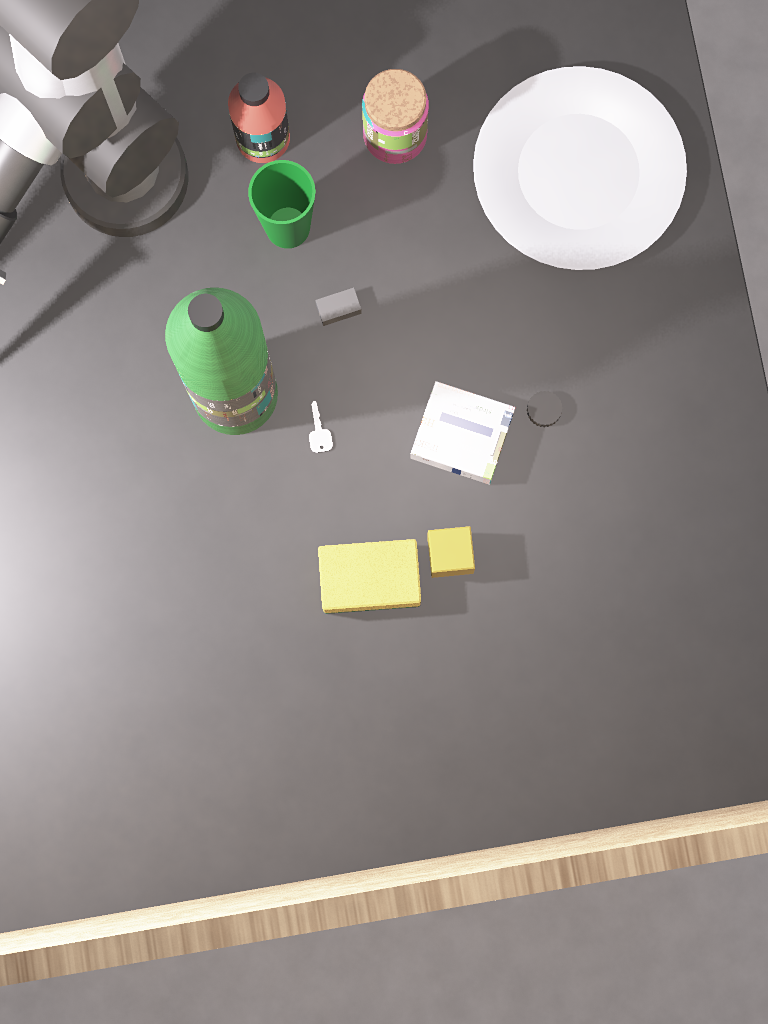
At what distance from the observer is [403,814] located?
1811 mm

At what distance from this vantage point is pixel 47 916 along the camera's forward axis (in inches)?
70.71

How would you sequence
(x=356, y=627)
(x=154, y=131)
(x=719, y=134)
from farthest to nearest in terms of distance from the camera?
1. (x=719, y=134)
2. (x=356, y=627)
3. (x=154, y=131)

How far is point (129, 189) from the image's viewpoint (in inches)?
70.54

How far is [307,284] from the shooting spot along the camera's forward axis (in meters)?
1.903

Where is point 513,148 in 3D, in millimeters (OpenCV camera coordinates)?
(136, -382, 1919)

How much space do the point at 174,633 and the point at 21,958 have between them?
25.89 inches

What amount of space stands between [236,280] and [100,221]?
0.497 ft

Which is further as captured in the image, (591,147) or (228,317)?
(591,147)

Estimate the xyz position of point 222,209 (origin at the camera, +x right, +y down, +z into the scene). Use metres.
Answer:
(-0.170, -0.318, 1.917)

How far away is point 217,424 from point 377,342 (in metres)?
0.191

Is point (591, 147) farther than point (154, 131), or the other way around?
point (591, 147)

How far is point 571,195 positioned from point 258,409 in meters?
0.409

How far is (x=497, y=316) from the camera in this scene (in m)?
1.896

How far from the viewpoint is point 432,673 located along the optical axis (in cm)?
183.4

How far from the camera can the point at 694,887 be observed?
266.2 centimetres

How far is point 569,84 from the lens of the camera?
6.314 feet

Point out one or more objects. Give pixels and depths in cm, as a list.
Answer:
- plate [580, 168]: 191.8 cm
- box [462, 432]: 184.7 cm
